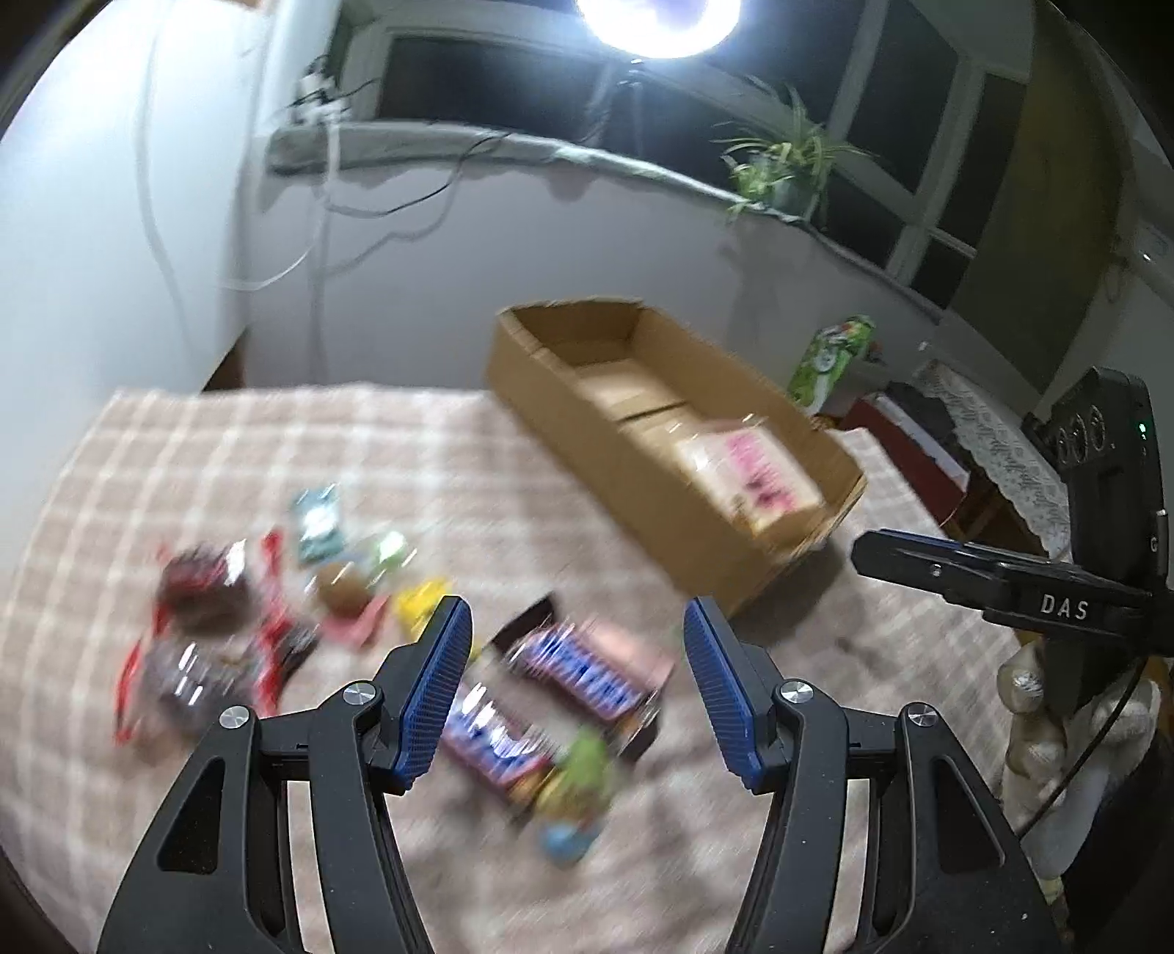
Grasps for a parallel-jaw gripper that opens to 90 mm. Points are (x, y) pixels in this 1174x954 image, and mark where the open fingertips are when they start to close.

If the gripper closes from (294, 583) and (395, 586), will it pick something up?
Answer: Yes

